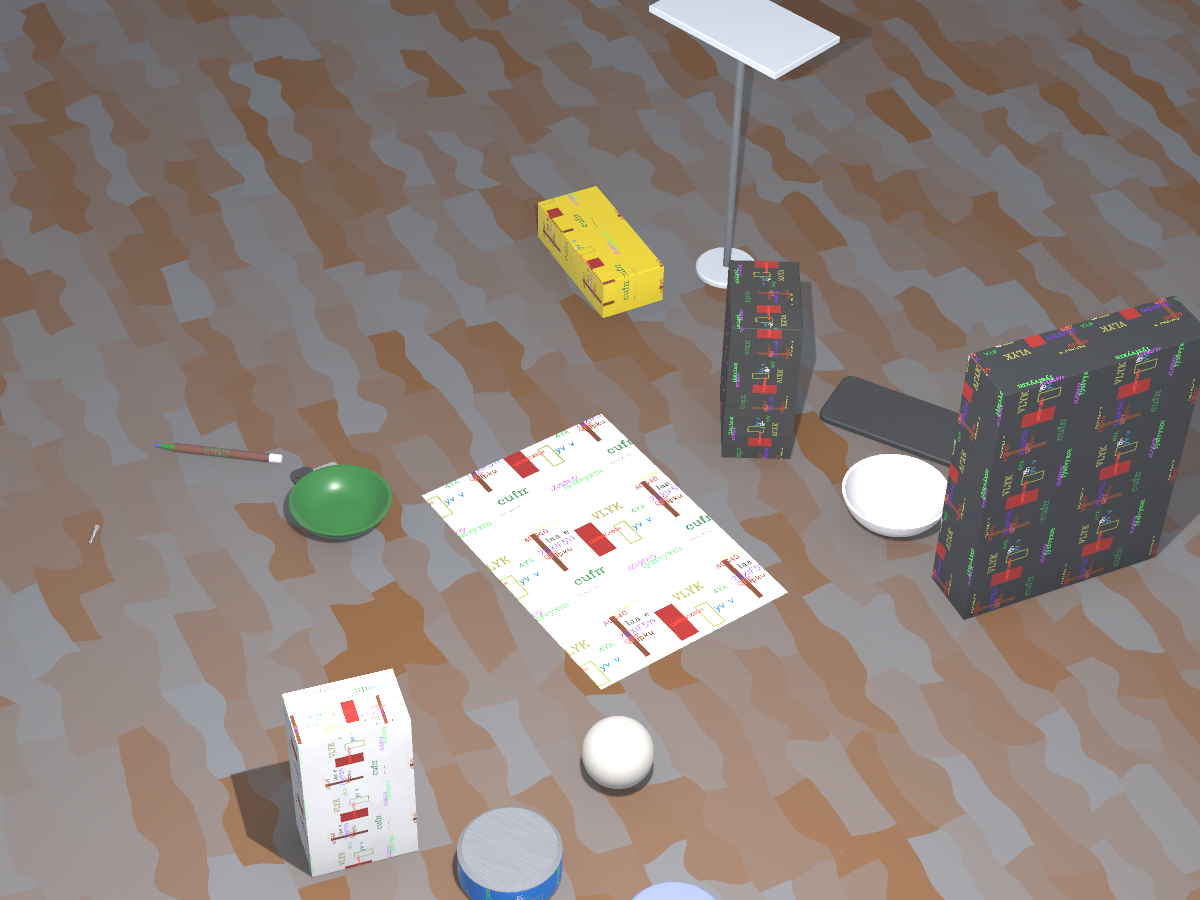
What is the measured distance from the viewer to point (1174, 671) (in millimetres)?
2034

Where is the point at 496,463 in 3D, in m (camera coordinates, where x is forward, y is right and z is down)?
(2.218, -0.100, 0.013)

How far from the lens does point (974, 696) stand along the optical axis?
200.8 cm

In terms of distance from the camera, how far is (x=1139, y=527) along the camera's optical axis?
2.096 m

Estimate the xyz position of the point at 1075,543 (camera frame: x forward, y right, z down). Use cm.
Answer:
(207.0, 43.0, 8.5)

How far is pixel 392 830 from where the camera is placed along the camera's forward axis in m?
1.845

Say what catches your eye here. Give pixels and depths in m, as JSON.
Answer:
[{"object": "pen", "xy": [223, 452], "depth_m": 2.211}]

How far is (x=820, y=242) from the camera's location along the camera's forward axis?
2.486m

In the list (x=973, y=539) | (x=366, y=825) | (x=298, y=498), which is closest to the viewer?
(x=366, y=825)

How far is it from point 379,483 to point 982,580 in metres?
0.569

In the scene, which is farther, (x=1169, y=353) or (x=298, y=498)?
(x=298, y=498)

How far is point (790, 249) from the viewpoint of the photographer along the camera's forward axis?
247.6 cm

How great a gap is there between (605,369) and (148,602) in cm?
53.2

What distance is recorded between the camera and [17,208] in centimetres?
250.5

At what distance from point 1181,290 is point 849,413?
1.407ft

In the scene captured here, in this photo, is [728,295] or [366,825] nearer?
[366,825]

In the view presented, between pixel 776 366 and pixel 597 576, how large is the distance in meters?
0.261

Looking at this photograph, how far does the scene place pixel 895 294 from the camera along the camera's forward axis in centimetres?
242.2
